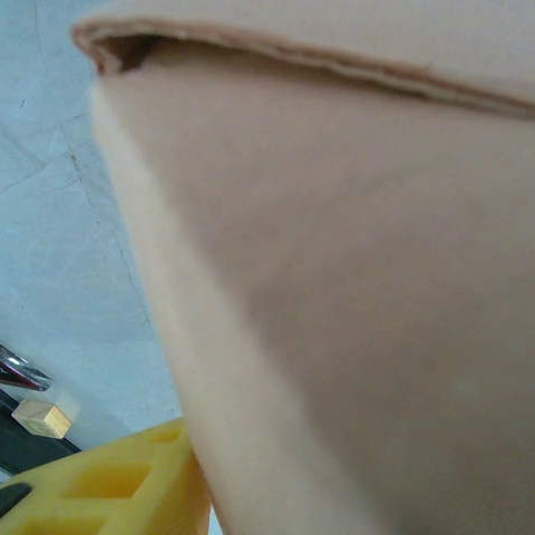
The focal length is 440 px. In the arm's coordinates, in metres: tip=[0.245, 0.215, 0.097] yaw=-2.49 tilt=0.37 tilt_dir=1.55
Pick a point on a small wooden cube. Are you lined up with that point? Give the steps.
Small wooden cube: pixel (44, 418)
Spot straight below the gripper: (370, 206)
Offset right in the image ≈ -0.228 m
Offset up in the image ≈ -0.216 m
Image right, in the arm's axes = (cos(yaw), sin(yaw)) = (cos(-2.49), sin(-2.49)) = (-0.795, -0.606)
Image up, in the arm's axes = (-sin(yaw), cos(yaw)) = (0.606, -0.795)
Move = offset right × image right + offset up × image up = -0.228 × (-0.795, -0.606) + (-0.216) × (0.606, -0.795) = (0.050, 0.310) m
New position = tip + move = (0.245, 0.215) + (0.050, 0.310) = (0.295, 0.525) m
Distance to move = √(0.050² + 0.310²) = 0.314 m
Lined up (within 0.02 m)? 0.314 ≥ 0.02, so no
